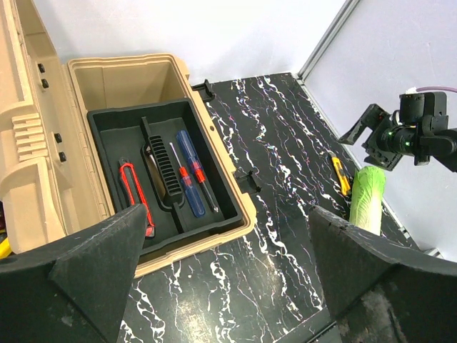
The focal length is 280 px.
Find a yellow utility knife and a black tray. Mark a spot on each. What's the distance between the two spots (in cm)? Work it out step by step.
Yellow utility knife: at (343, 179), depth ≈ 85.0 cm
Black tray: at (118, 133), depth ≈ 55.2 cm
Difference in the image plane ≈ 57.9 cm
Depth difference = 85.0 − 55.2 = 29.8 cm
Distance = √(difference in the image plane² + depth difference²) = √(57.9² + 29.8²) = 65.1 cm
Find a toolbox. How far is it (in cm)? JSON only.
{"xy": [73, 117], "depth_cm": 47.2}
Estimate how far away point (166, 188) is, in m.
0.481
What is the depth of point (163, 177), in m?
0.488
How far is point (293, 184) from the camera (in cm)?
78.9
